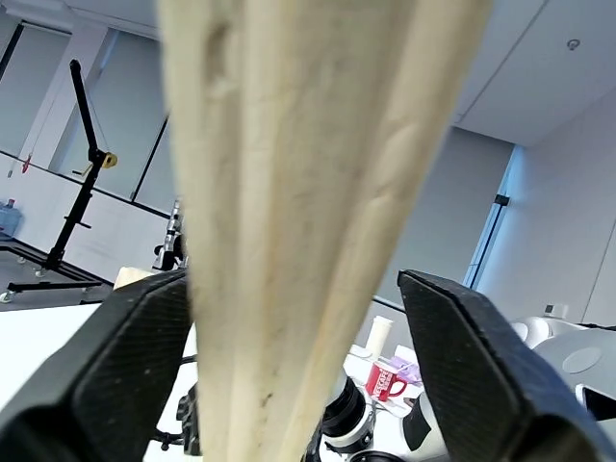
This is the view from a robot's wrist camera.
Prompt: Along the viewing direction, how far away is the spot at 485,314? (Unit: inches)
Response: 2.7

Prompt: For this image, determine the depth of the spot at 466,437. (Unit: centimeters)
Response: 6.1

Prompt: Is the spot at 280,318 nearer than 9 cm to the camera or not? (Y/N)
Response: Y.

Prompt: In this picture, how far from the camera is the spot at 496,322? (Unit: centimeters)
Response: 6.6

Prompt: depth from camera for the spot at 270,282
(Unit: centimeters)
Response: 6.6

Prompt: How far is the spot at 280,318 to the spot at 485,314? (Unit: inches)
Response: 1.9

